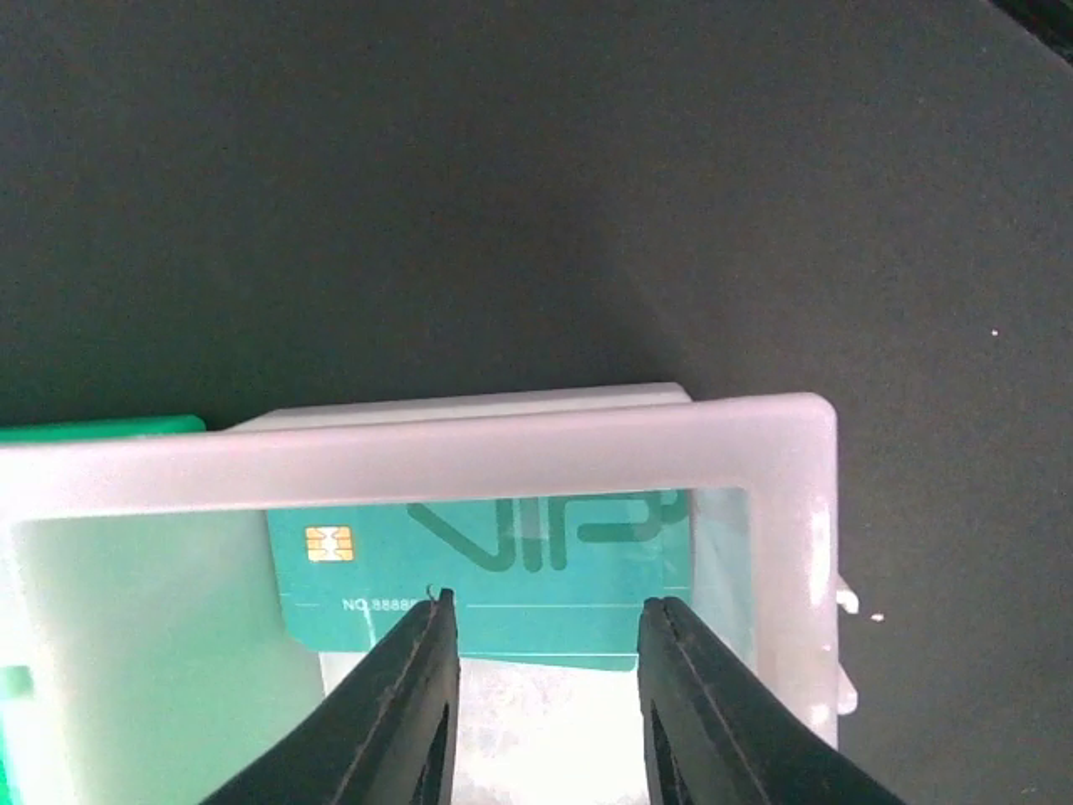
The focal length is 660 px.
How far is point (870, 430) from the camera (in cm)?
15.2
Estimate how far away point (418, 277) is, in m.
0.157
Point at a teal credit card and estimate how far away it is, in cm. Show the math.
Pixel: (554, 577)
Edge pixels: (281, 597), (691, 577)
Apparent size = √((691 − 281)² + (597 − 577)²) = 410 px
Physical size ≈ 9.6 cm
Distance from the camera = focal length × physical size / apparent size = 660 × 9.6 / 410 = 15.5 cm
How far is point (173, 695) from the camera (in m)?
0.120
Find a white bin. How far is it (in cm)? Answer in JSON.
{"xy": [139, 599], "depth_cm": 11.3}
